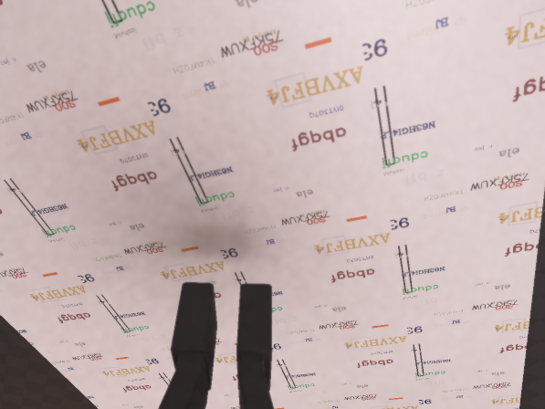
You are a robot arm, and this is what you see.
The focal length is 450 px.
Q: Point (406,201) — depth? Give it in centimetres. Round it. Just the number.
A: 14
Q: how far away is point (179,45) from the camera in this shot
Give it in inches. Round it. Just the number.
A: 5
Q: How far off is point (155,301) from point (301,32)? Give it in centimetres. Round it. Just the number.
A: 12
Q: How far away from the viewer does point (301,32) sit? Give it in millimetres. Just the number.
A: 112
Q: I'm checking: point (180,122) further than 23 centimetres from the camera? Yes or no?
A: No
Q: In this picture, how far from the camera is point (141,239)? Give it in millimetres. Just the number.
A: 158
